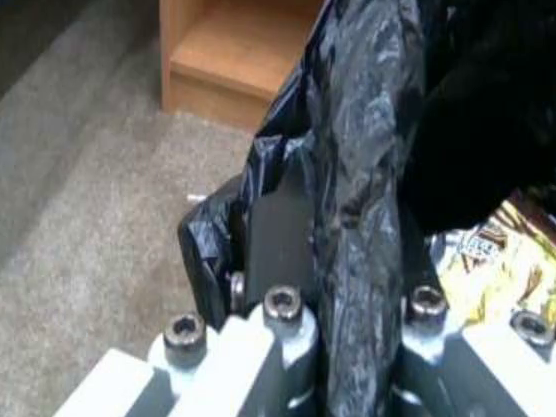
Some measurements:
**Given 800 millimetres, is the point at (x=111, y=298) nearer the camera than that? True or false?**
True.

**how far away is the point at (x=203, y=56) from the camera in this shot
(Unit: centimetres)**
Roughly 70.7 centimetres.

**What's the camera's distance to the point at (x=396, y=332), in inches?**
Roughly 3.7 inches.

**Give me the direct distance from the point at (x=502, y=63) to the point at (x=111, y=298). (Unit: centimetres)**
Roughly 45.2 centimetres.

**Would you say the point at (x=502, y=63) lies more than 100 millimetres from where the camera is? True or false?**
True.

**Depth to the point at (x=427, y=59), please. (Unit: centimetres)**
Roughly 12.1 centimetres.

